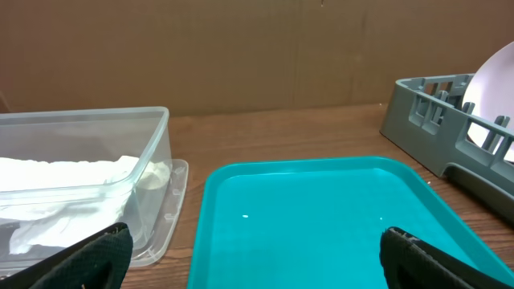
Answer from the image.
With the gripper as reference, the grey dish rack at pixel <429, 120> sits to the right.
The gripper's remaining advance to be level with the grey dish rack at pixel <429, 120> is three hundred sixteen millimetres.
